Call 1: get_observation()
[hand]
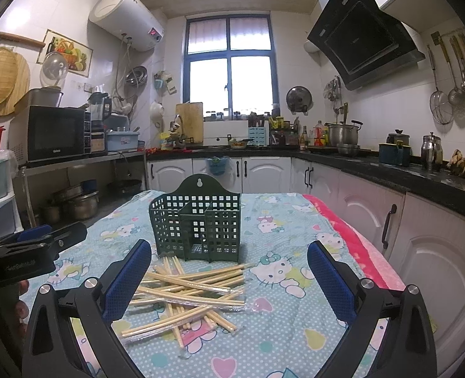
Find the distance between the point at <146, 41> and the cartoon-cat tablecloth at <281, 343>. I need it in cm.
226.3 centimeters
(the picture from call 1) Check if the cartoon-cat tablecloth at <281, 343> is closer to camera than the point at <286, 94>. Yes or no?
yes
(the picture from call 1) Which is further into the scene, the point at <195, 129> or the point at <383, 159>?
the point at <195, 129>
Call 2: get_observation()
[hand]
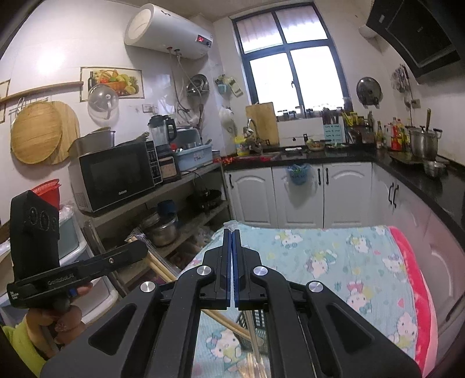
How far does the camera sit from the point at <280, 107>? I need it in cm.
176.2 centimeters
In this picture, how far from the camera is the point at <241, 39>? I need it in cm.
165.4 centimeters
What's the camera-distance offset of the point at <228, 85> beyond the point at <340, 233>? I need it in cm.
117.8 centimeters
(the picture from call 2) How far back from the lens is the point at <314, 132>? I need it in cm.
158.8 centimeters
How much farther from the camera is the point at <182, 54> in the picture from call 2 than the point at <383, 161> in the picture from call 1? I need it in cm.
77.3 centimeters
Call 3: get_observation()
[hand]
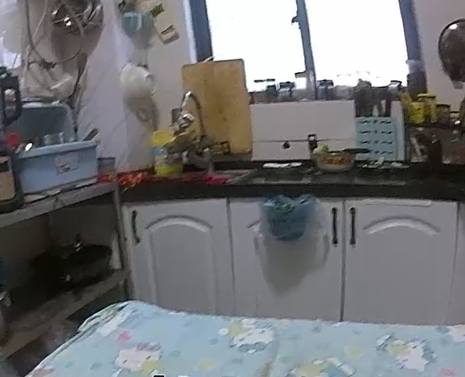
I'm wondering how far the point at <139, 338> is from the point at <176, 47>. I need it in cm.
167.8 centimeters
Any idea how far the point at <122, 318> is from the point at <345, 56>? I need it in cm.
167.8 centimeters
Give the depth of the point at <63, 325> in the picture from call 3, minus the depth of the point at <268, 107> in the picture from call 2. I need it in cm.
-53.6 centimeters
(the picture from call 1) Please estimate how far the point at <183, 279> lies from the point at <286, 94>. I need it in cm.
212.0 centimeters
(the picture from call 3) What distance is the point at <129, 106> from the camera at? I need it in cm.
187.4 centimeters
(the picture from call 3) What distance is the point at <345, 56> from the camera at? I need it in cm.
193.8 centimeters
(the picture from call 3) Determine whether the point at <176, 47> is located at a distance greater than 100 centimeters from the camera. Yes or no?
yes
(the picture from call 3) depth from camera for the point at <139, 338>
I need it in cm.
67.8 centimeters
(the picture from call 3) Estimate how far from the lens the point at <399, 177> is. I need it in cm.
147.5 centimeters
